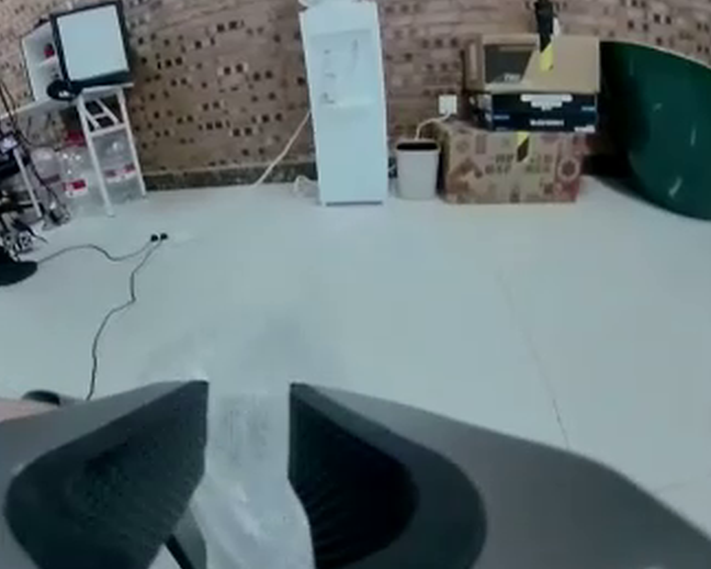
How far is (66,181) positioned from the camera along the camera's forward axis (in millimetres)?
1381

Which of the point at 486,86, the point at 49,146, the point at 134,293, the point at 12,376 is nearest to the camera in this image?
the point at 12,376

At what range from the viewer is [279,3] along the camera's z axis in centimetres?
123.3

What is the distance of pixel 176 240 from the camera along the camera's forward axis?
1.230 metres

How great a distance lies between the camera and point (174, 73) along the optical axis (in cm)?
141.5

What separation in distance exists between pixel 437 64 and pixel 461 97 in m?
0.200

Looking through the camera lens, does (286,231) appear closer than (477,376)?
No

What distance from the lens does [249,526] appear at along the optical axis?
0.450 m

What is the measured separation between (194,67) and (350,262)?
1414mm

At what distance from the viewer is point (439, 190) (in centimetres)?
152.6

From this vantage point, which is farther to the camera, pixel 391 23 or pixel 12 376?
pixel 391 23

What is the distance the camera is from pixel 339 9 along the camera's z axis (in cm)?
98.8

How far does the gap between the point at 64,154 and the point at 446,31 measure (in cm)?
222.0

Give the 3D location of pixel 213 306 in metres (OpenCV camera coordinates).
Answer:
(-0.392, 0.071, 0.882)

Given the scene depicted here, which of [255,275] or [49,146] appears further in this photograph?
[49,146]

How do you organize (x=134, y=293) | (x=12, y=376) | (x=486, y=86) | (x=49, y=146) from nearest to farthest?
(x=12, y=376), (x=134, y=293), (x=486, y=86), (x=49, y=146)

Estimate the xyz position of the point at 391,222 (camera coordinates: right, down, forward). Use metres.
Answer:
(0.145, -0.235, 1.309)

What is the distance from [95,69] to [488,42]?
6.162ft

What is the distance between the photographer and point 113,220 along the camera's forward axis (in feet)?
4.779

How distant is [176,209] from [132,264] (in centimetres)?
57.7

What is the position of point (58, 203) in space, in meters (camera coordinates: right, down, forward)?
(-1.900, -0.475, 1.530)

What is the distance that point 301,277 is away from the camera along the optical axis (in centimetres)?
100.5

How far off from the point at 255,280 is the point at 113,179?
1.390 metres
